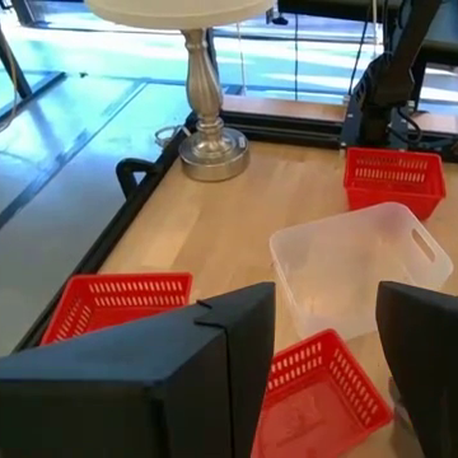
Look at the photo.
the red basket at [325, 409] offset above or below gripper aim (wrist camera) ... 11.0 in down
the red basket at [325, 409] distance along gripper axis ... 10.3 in
